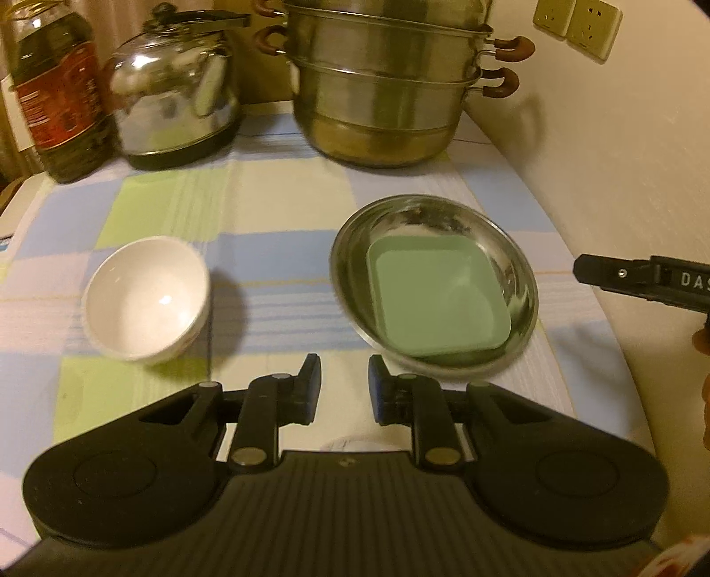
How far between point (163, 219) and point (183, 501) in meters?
0.406

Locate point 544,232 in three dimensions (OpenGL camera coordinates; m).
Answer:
(0.285, 0.070, -0.412)

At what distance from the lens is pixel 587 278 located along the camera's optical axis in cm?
18.8

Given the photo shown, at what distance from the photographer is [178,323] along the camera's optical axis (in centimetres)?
27.9

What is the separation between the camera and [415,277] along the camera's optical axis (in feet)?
1.125

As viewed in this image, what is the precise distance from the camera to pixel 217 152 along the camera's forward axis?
458 mm

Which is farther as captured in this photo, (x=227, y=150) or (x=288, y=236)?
(x=227, y=150)

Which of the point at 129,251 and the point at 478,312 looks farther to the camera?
the point at 478,312

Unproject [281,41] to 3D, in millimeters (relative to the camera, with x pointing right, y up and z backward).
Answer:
(-101, 372, -408)

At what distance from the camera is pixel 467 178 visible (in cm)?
46.4

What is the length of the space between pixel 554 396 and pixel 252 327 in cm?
31.1

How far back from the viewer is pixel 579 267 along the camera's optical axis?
0.638 ft

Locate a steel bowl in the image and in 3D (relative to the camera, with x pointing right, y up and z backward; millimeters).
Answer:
[524,284], at (186, -3, -312)

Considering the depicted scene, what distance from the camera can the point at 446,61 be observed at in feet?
1.035

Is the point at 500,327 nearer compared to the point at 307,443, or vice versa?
the point at 307,443

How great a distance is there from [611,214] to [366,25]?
378 millimetres

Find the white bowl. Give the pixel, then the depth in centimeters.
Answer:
[144, 298], 28.1 centimeters

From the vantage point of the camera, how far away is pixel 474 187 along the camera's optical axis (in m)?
0.452

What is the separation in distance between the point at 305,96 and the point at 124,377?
0.399 meters
